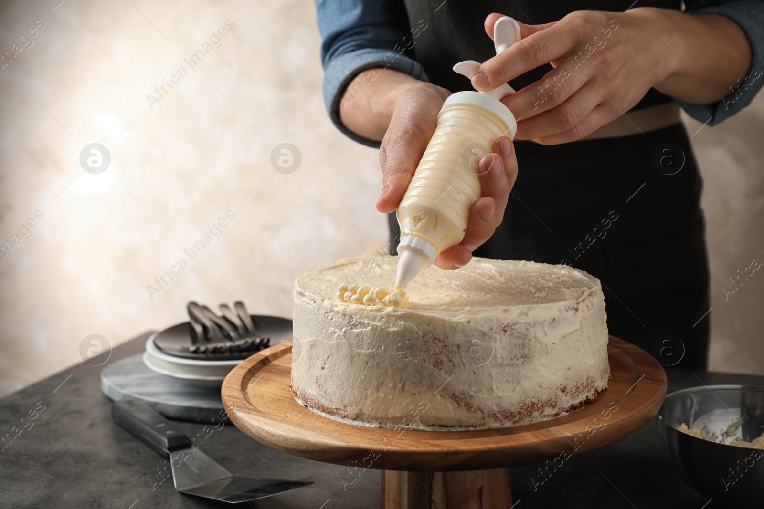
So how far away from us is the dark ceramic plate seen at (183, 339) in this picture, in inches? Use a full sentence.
The range from the camera to the dark ceramic plate seen at (183, 339) is 37.2 in.
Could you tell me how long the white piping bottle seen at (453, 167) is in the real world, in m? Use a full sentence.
The estimate for the length of the white piping bottle seen at (453, 167) is 0.191 m.
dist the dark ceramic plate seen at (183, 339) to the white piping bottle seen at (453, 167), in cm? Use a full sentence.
The segment joining the dark ceramic plate seen at (183, 339) and the white piping bottle seen at (453, 167) has a length of 43.6 cm.
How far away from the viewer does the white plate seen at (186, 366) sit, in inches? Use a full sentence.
The estimated depth of the white plate seen at (186, 366) from the camera is 34.3 in.
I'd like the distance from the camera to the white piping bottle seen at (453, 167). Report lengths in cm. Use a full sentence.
The depth of the white piping bottle seen at (453, 167) is 61.7 cm.
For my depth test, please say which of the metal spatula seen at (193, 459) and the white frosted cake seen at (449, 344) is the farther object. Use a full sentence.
Looking at the metal spatula seen at (193, 459) and the white frosted cake seen at (449, 344), the one further back is the metal spatula.
